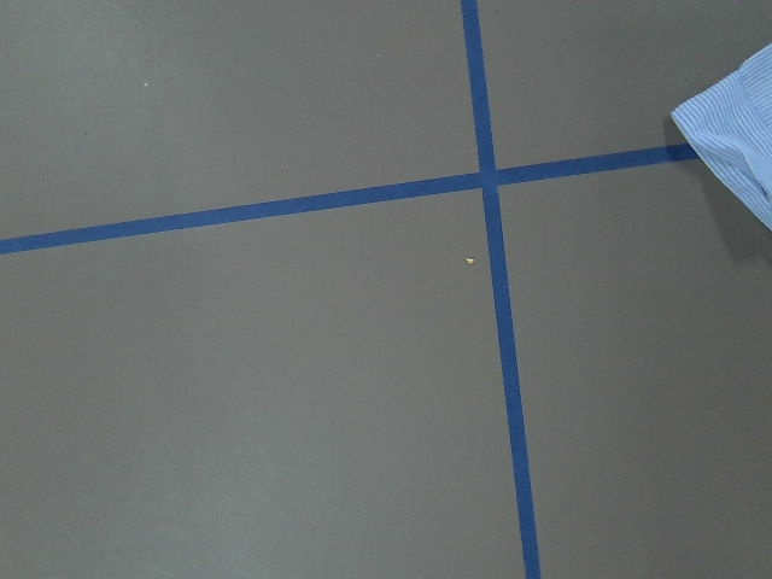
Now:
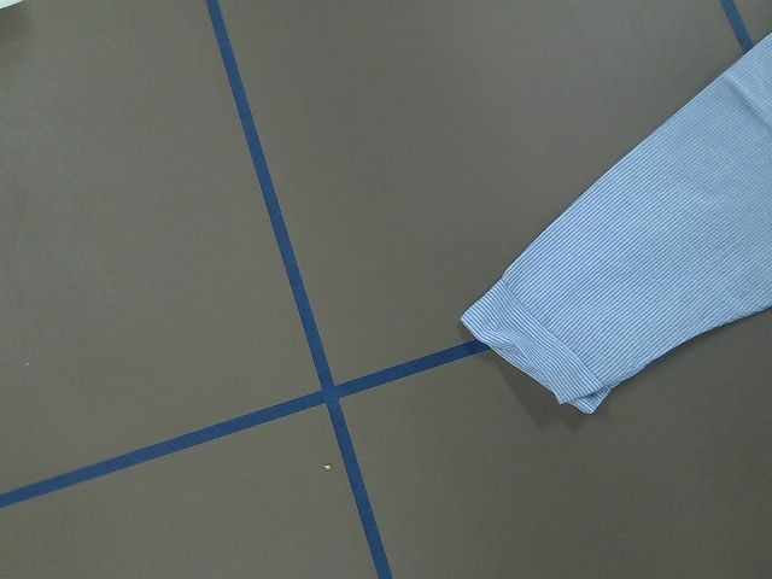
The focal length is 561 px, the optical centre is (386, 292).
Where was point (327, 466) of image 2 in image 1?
[470, 259]
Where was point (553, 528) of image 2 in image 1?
[719, 378]
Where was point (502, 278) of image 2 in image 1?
[739, 69]
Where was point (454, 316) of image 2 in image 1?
[661, 110]
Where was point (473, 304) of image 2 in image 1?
[693, 97]
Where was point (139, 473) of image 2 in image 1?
[259, 228]
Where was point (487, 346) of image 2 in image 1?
[696, 154]
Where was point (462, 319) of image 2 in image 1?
[674, 113]
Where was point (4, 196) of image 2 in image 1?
out of view
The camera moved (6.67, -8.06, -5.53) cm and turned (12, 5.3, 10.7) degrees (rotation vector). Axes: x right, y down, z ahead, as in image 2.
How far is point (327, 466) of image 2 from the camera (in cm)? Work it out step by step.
Match in image 1: (470, 259)
Lens distortion: small
Without the rotation = (470, 259) rotated by (-12, -5.3, -10.7) degrees = (421, 366)
Disparity in y = 366 - 466 = -100 px
Pixels from centre = 366 - 292 = 74 px
Depth = (focal length × move down - pixels from centre × move ahead) / disparity = (561 × (-8.06) - 74 × (-5.53)) / (-100) = (-4521.66 - (-409.22)) / (-100) = -4112.44 / (-100) = 41.1 cm
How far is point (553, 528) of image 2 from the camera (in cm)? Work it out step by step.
Match in image 1: (719, 378)
Lens distortion: small
Without the rotation = (719, 378) rotated by (-12, -5.3, -10.7) degrees = (685, 436)
Disparity in x = 685 - 553 = 132 px
Pixels from centre = 685 - 386 = 299 px
Depth = (focal length × move right - pixels from centre × move ahead) / disparity = (561 × 6.67 - 299 × (-5.53)) / 132 = (3741.87 - (-1653.47)) / 132 = 5395.34 / 132 = 40.9 cm
